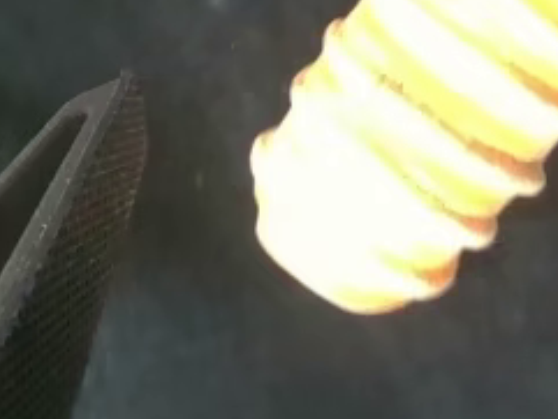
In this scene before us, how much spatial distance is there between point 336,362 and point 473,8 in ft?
0.403

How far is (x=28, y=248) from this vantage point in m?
0.095

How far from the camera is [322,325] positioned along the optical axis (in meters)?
0.231

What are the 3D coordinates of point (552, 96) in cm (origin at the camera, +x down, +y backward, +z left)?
(-2.5, -15.9, -6.0)

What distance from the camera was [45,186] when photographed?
0.105m

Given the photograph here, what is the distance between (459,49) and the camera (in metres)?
0.157

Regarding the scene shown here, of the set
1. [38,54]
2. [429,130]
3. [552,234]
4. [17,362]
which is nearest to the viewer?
[17,362]

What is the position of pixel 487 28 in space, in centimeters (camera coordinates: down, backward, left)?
(-3.9, -15.5, -4.5)

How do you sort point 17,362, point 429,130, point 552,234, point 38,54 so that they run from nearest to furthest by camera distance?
point 17,362 < point 429,130 < point 552,234 < point 38,54

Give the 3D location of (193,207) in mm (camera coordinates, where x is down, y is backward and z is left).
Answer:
(-1, -226, 24)

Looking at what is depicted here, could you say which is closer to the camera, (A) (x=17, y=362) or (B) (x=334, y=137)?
(A) (x=17, y=362)

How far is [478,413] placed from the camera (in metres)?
0.229

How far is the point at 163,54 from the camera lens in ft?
0.686

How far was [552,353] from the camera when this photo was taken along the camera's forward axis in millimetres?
213

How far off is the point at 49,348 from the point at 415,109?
3.89 inches

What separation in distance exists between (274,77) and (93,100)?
89mm

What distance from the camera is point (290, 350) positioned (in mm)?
238

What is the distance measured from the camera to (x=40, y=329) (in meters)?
0.094

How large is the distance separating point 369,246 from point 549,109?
0.176ft

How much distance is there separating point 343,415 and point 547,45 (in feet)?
0.457

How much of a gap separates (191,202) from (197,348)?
50 millimetres

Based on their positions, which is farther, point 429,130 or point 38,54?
point 38,54

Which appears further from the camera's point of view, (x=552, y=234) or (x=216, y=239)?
(x=216, y=239)
